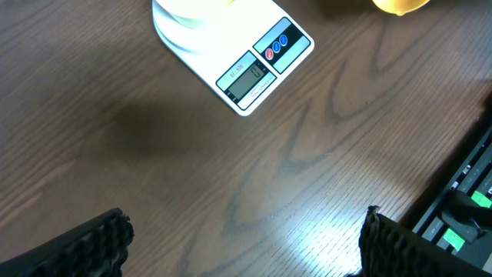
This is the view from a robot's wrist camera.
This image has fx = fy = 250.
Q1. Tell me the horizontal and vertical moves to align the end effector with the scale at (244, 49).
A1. Left: 0.2 inches, up: 1.2 inches.

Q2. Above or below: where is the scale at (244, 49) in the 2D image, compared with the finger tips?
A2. Above.

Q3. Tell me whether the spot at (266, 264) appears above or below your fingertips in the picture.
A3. Below.

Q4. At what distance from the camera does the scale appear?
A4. About 13.5 inches.

